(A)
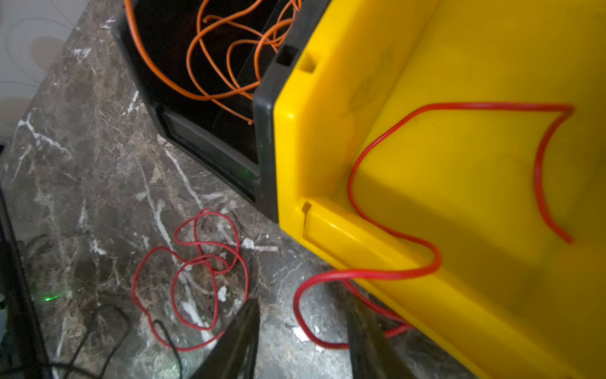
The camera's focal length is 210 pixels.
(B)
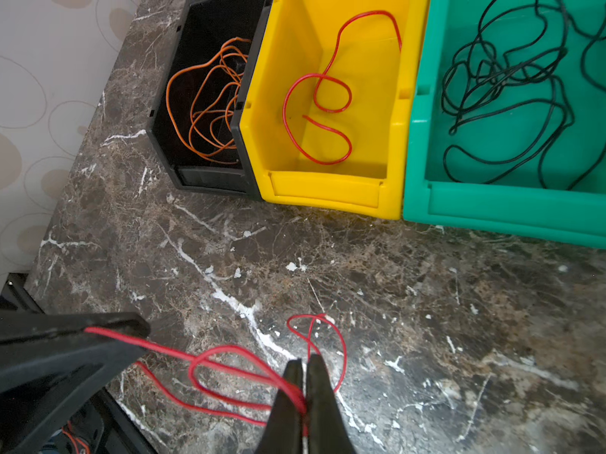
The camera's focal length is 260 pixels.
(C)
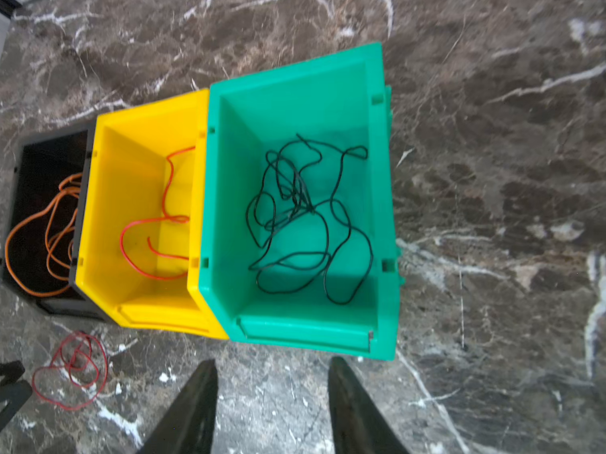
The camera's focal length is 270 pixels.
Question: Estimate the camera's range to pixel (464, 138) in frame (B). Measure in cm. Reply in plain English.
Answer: Its depth is about 19.4 cm.

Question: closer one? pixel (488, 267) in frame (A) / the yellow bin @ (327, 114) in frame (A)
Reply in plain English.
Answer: The yellow bin @ (327, 114) in frame (A) is the nearer one.

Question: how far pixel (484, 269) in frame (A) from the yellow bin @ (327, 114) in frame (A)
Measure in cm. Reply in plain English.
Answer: About 10.3 cm, straight-line.

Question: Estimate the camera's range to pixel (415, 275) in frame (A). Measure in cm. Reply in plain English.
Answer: Close to 7.5 cm.

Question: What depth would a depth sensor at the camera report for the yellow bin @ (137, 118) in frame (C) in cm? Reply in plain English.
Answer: About 21.5 cm from the camera.

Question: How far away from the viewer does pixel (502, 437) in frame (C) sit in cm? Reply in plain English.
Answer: Its depth is about 19.1 cm.

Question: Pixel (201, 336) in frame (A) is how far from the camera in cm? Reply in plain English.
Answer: 15.3 cm from the camera.

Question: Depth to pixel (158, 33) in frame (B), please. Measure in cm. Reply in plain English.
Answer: Roughly 43.9 cm from the viewpoint.

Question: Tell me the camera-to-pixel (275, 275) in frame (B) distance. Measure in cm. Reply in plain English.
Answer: It's 24.6 cm away.

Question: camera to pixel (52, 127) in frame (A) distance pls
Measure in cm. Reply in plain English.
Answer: Depth: 28.8 cm.

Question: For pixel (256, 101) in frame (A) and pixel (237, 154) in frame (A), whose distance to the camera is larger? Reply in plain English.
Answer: Pixel (237, 154) in frame (A) is further away.

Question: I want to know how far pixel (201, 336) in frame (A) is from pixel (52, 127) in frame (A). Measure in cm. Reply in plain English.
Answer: approx 34.9 cm

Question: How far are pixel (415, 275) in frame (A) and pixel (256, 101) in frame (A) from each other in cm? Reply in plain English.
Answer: Estimated: 7.9 cm.

